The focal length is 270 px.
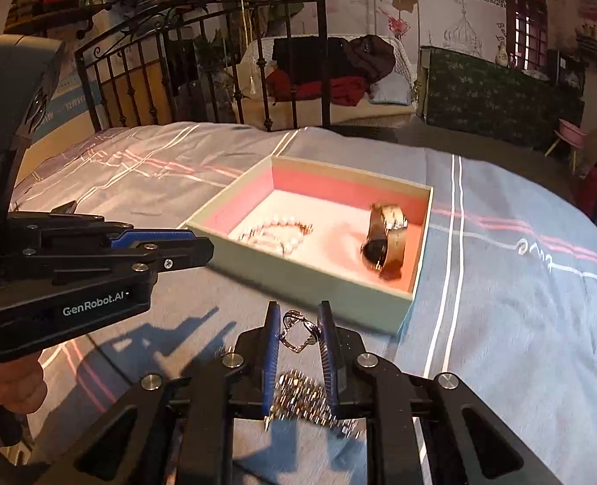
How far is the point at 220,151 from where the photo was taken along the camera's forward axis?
19.62 inches

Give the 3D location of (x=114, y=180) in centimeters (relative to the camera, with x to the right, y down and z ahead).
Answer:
(-39.1, -13.2, 46.2)

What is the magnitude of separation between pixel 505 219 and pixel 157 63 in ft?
4.29

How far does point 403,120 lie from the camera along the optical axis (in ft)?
4.31

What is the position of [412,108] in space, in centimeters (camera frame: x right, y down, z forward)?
(63.1, -73.9, 125.5)

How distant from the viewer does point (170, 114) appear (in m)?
1.03

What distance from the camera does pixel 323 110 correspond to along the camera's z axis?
92.0 cm

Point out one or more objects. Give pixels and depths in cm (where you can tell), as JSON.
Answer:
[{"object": "silver ring", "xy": [298, 331]}, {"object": "grey-blue striped cover", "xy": [515, 308], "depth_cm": 18.3}, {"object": "watch", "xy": [387, 237], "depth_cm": 21.1}, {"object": "pearl bracelet", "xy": [276, 233]}, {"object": "open pale-green box", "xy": [298, 277], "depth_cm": 19.6}]

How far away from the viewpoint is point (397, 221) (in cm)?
20.7

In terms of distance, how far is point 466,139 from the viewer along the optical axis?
1.84 meters

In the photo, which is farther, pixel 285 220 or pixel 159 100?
pixel 159 100

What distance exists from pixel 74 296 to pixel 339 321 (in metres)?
0.18

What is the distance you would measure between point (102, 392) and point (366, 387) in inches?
7.90

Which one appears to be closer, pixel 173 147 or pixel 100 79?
pixel 173 147

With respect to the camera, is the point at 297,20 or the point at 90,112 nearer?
the point at 90,112

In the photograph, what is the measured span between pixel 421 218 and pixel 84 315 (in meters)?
0.30

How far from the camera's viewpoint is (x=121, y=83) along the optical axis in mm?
930

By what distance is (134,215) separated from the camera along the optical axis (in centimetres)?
35.1
